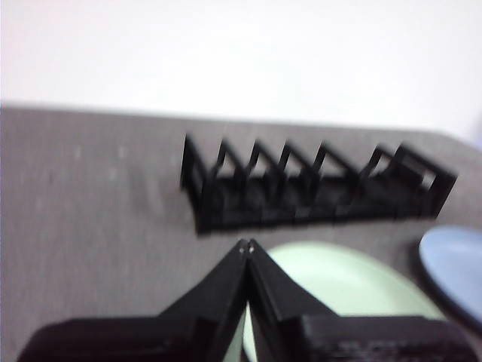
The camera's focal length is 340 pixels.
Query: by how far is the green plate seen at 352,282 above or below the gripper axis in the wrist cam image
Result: 16.6 centimetres down
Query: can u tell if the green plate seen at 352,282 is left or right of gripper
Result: Right
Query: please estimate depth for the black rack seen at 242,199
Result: 42.7 centimetres
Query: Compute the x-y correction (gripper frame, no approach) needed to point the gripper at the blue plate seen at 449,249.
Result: 28.0 centimetres to the right, 18.2 centimetres down
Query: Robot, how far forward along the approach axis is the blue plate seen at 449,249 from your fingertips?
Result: 29.7 centimetres
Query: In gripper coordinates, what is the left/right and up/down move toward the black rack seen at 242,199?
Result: 0.6 centimetres to the left, 9.9 centimetres down
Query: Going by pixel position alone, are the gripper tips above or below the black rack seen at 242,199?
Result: Below
